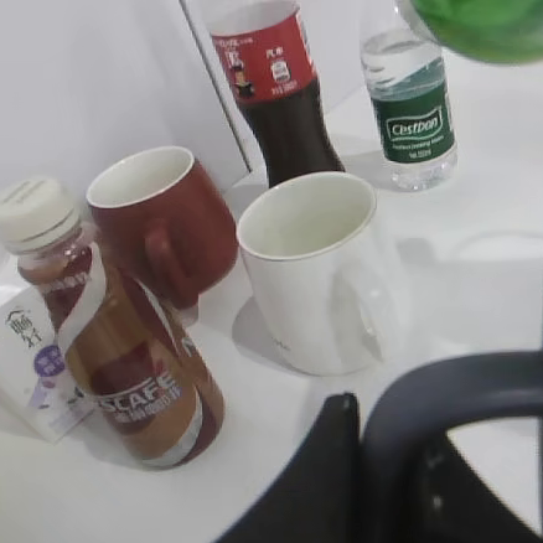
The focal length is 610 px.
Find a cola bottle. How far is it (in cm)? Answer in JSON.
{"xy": [272, 82], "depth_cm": 40.6}
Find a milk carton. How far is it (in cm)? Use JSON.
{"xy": [20, 360], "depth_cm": 33.9}
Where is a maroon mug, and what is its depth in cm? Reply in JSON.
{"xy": [163, 225], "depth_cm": 40.8}
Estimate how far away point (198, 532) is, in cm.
30.0
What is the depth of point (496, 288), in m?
0.382
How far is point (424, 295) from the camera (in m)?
0.391
